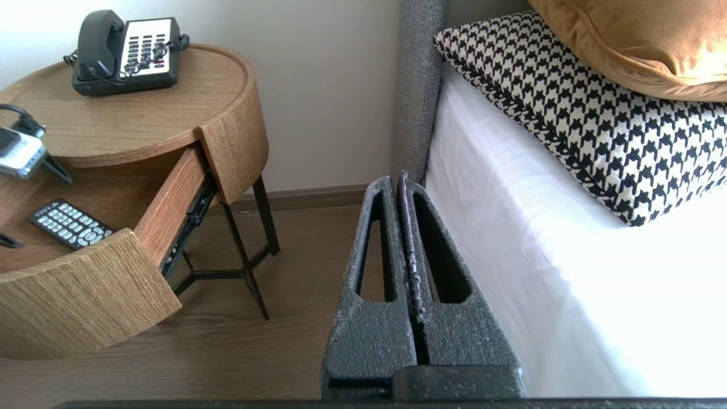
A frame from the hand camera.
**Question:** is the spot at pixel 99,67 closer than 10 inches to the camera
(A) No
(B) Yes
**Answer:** A

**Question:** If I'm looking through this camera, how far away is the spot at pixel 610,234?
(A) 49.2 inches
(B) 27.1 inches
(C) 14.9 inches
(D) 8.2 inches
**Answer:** C

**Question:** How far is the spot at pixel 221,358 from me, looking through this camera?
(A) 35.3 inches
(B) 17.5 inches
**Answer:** A

